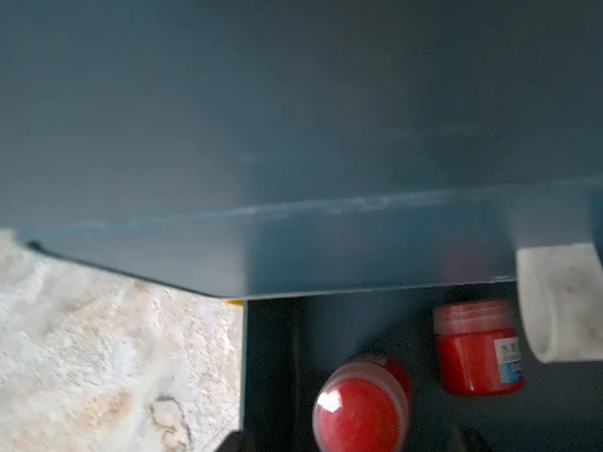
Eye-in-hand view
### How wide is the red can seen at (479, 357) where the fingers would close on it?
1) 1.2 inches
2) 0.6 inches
1

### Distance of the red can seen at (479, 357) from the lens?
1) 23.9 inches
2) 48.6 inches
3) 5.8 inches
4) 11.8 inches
3

